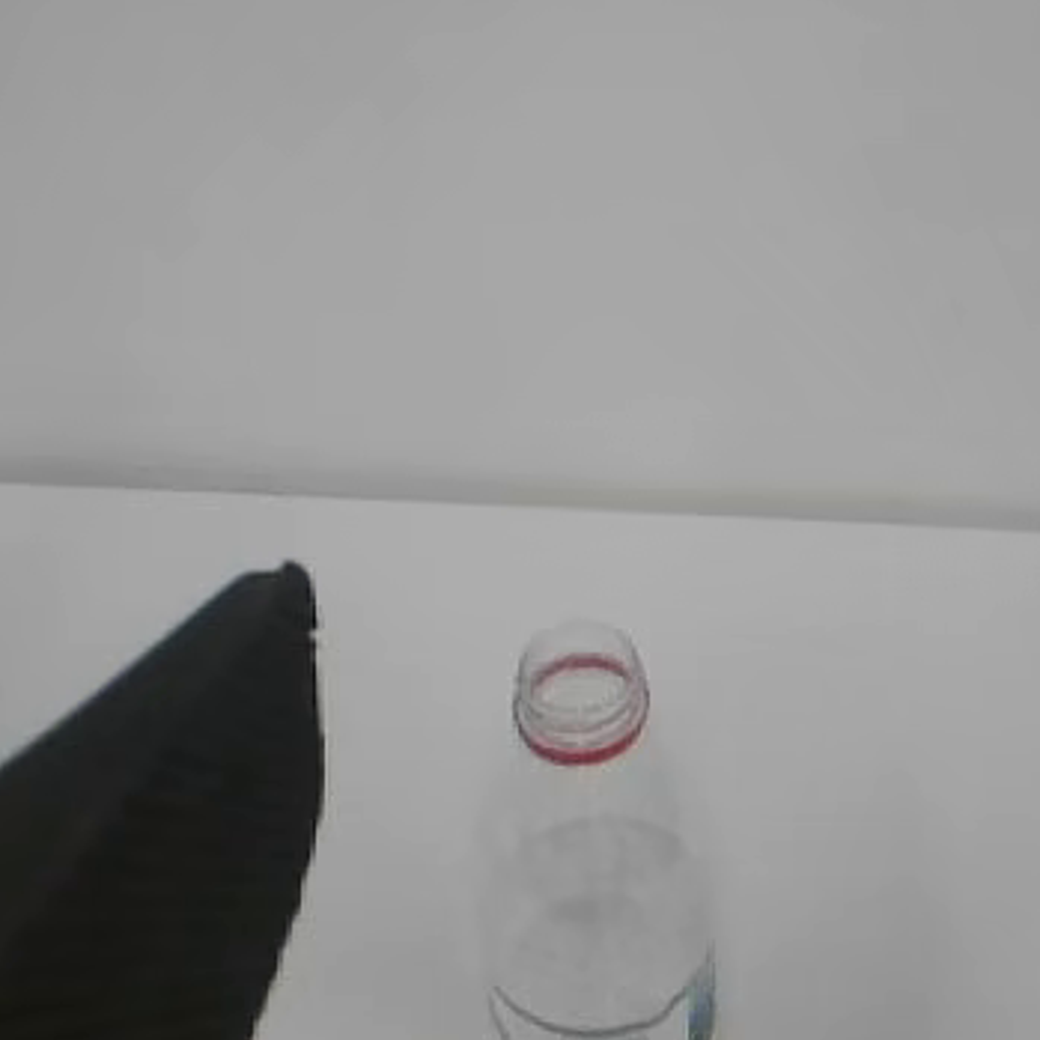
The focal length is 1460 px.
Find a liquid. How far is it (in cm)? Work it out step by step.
Pixel: (600, 969)
Opposite edges: (496, 950), (710, 950)
Apparent span = 710 - 496 = 214 px
Physical span ~ 5.4 cm
Distance from the camera = focal length * physical span / apparent span = 1460 * 5.4 / 214 = 36.8 cm
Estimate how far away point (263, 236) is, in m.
0.637
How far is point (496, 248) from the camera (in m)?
0.633
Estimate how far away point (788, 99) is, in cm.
57.7
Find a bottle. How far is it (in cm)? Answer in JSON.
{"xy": [594, 901], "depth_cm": 35.2}
